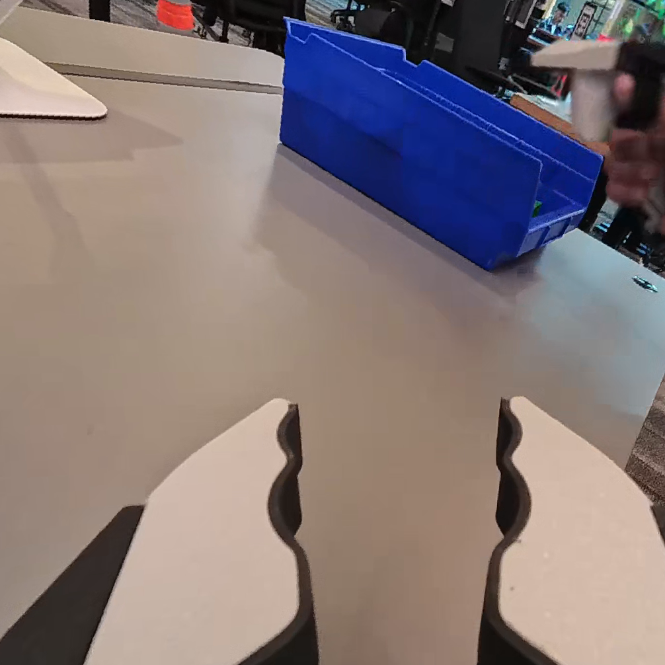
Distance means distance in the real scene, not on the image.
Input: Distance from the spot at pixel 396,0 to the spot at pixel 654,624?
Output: around 4.125 meters
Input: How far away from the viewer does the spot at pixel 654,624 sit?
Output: around 0.059 meters
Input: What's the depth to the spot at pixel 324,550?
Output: around 0.201 meters
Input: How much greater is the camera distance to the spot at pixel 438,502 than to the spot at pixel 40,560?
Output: around 0.065 meters
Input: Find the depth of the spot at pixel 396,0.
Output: around 3.670 meters
